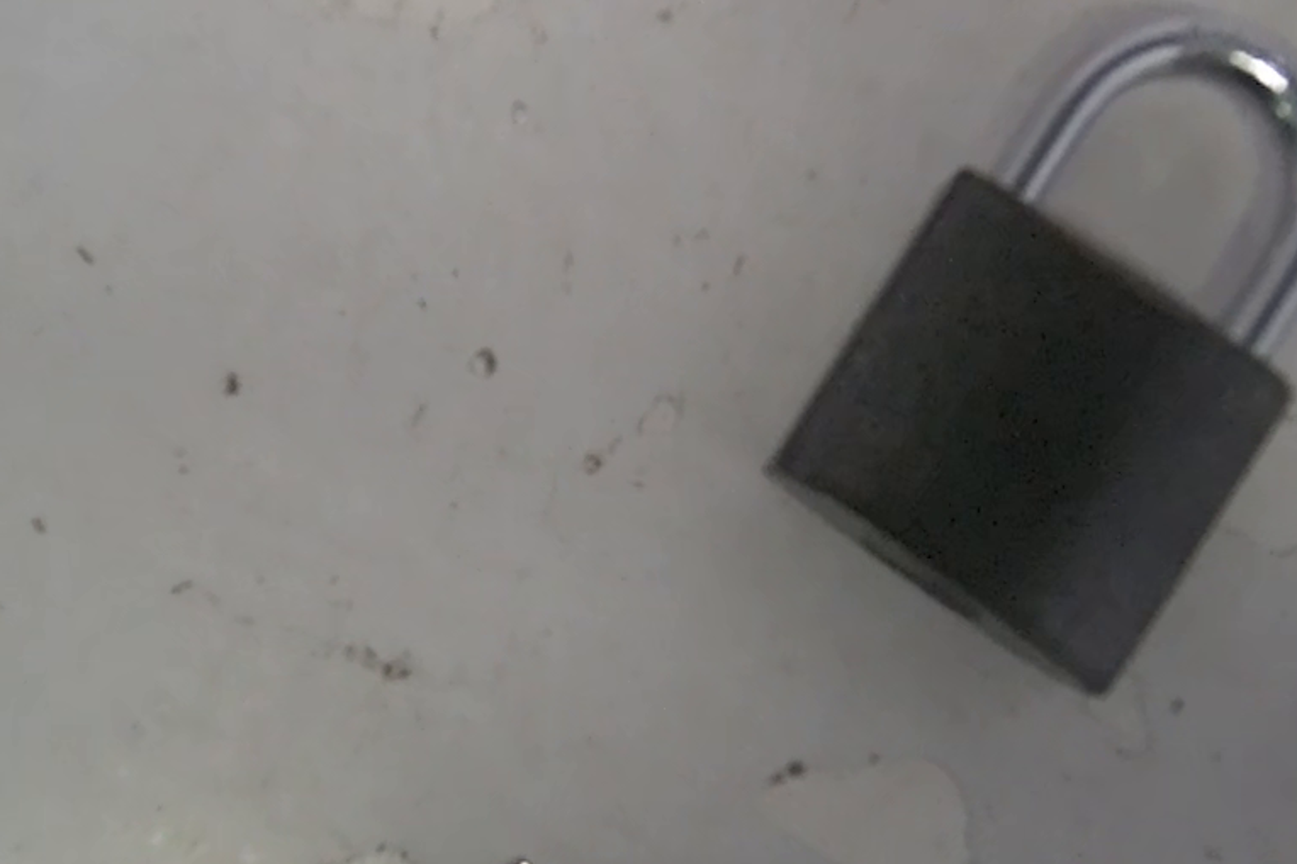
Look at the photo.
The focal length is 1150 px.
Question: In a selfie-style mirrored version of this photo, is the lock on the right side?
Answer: no

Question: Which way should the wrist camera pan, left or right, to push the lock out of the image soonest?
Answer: left

